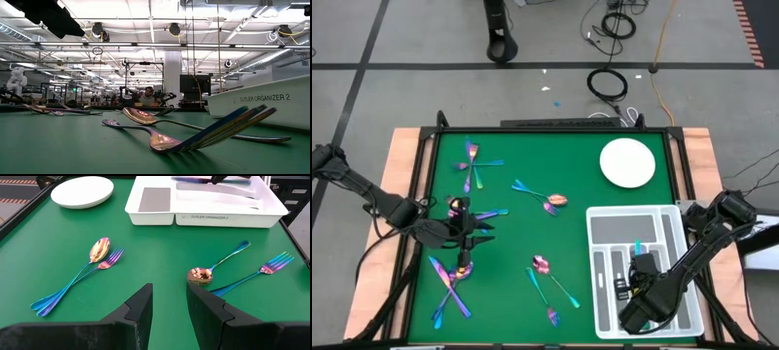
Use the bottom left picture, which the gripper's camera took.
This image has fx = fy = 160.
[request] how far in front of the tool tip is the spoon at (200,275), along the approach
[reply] 180 millimetres
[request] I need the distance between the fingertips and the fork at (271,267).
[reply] 327 millimetres
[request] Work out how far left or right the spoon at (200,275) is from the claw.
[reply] 74 millimetres right
